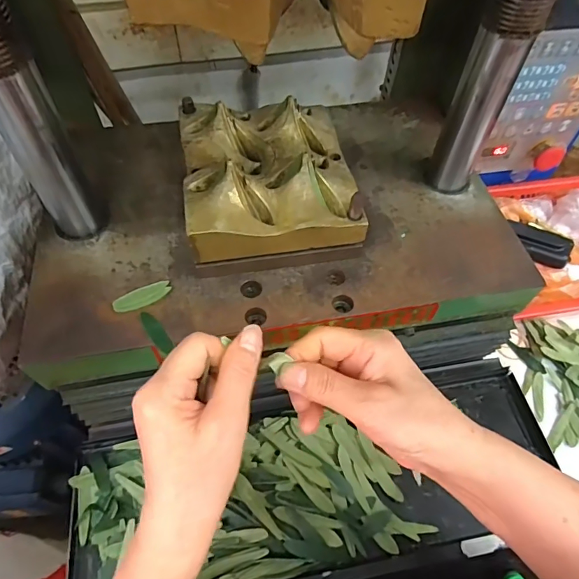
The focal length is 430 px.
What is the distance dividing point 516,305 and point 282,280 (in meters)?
0.245

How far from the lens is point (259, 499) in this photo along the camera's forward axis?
41.9cm

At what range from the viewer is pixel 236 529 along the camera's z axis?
1.349ft

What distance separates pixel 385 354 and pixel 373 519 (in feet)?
0.873

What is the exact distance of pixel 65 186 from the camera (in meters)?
0.411

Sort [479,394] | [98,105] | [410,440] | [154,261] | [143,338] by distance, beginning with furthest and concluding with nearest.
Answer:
[98,105]
[479,394]
[154,261]
[143,338]
[410,440]

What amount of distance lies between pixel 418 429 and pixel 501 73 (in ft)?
1.113

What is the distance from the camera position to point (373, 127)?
567 mm

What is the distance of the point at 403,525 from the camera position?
431 mm

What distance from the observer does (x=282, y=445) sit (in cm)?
45.1

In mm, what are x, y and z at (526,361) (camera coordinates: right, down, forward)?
(319, 96, 574)

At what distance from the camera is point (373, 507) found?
436mm

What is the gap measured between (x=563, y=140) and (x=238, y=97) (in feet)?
2.037

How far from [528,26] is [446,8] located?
10.19 inches

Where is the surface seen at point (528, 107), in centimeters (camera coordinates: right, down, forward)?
(30.5, -23.3, 54.6)

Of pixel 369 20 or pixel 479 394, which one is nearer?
pixel 369 20

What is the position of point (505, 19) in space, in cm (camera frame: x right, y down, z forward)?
(18.0, -22.4, 35.5)

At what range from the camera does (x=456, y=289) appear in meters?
0.425

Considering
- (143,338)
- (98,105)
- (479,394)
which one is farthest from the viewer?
(98,105)

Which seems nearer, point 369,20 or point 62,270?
point 369,20

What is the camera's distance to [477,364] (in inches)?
20.54

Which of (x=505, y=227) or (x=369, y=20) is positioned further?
(x=505, y=227)

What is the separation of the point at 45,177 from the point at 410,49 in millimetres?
488
